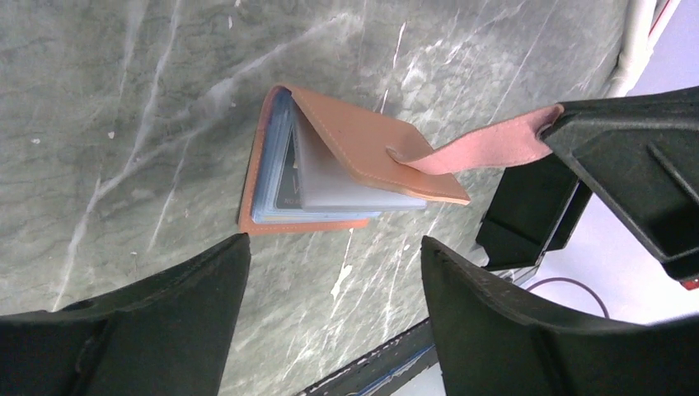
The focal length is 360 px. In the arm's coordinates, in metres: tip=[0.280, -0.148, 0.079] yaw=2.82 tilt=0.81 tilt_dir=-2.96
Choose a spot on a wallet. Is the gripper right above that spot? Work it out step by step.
Wallet: pixel (345, 165)
Going straight down, the gripper lands at: (256, 187)
Error right in the picture ≈ 0.007 m
Error up in the picture ≈ 0.033 m
Picture right, in the arm's axes = (cos(yaw), sin(yaw)) = (cos(2.82), sin(2.82)) = (-0.949, 0.316)
Picture up, in the arm's axes = (-sin(yaw), cos(yaw)) = (-0.316, -0.949)
Move = error right * picture right + error up * picture up = 0.007 * (-0.949, 0.316) + 0.033 * (-0.316, -0.949) = (-0.017, -0.029) m
New position = tip + move = (0.280, -0.148) + (-0.017, -0.029) = (0.263, -0.177) m
Length of the move = sqrt((-0.017)^2 + (-0.029)^2) = 0.034 m
Lined up (within 0.02 m)? 0.034 >= 0.02, so no
